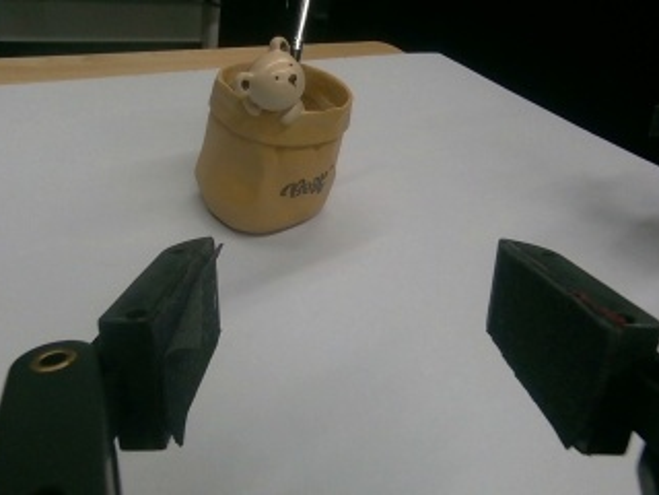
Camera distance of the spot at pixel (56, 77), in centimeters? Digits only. 38.7
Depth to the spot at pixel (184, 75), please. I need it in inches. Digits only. 15.9
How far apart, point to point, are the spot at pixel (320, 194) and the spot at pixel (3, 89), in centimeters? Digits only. 25.0
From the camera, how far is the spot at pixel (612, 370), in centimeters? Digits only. 6.9
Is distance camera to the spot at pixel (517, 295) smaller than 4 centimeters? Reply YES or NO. NO
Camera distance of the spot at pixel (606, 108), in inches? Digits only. 28.8
